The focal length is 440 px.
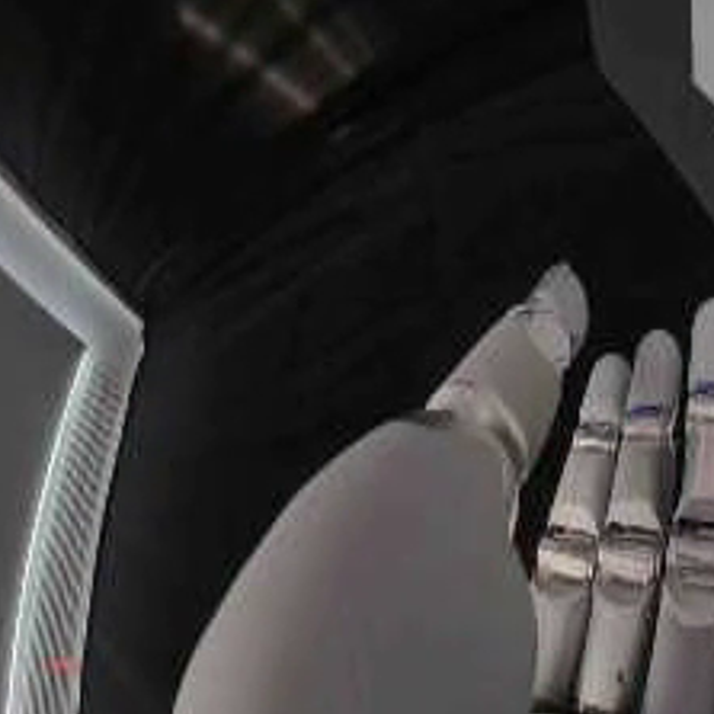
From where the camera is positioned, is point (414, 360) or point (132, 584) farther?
point (132, 584)

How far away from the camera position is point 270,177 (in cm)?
138.3

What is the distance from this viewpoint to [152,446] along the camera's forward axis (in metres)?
1.45

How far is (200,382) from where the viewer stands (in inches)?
54.71

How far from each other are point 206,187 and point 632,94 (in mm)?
1225

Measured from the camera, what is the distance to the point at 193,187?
4.524ft

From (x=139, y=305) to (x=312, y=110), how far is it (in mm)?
926

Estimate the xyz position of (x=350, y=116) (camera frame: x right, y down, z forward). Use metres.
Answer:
(-0.041, -0.566, 1.260)

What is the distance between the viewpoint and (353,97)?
121.7 cm

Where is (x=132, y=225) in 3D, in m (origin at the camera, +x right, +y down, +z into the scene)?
(-0.779, -0.374, 1.445)

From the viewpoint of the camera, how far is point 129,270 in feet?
5.15

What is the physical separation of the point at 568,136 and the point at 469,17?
389 millimetres

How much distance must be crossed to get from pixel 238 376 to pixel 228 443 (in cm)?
16.4

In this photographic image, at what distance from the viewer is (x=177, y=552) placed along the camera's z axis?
1.17m

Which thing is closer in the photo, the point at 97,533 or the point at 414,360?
the point at 414,360

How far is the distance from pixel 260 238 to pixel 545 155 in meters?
0.94

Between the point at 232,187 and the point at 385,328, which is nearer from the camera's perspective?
the point at 385,328

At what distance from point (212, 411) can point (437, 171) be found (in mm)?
822

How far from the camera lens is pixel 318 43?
3.633 ft

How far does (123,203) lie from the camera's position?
4.540 ft

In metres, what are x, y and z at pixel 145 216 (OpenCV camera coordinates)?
(-0.722, -0.391, 1.427)
